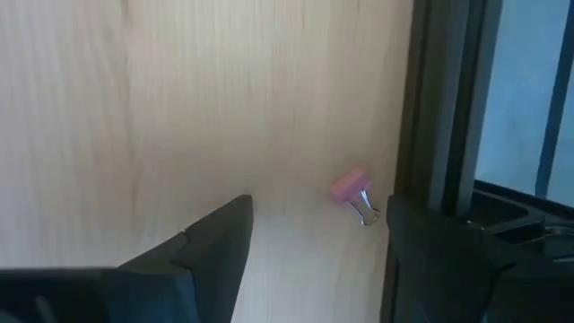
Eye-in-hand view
<question>Which side of the image has the black frame rail at (430, 108) in it, right or left?
A: left
B: right</question>
<answer>B</answer>
<question>The black frame rail at (430, 108) would end up on which side, left or right, if the picture were turned through 360°?
A: right
B: left</question>
<answer>A</answer>
<question>Treated as a south-up map, would the black frame rail at (430, 108) lie to the north of the small pink binder clip at (352, 190)?
A: no
B: yes</question>
<answer>A</answer>
